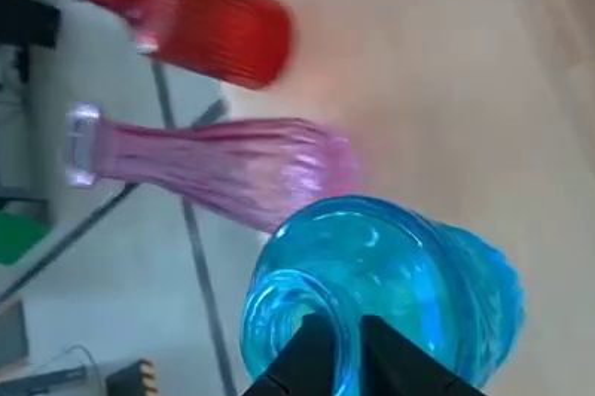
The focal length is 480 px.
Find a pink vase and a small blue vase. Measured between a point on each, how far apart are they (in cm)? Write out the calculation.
Pink vase: pixel (255, 167), depth ≈ 25.1 cm
Small blue vase: pixel (357, 259), depth ≈ 11.4 cm
Offset across the image ≈ 6.0 cm
Depth offset = 25.1 − 11.4 = 13.7 cm
Straight-line distance = √(offset across the image² + depth offset²) = √(6.0² + 13.7²) = 15.0 cm
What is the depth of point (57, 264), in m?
3.005
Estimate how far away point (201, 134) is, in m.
0.238
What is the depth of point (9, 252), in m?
3.290
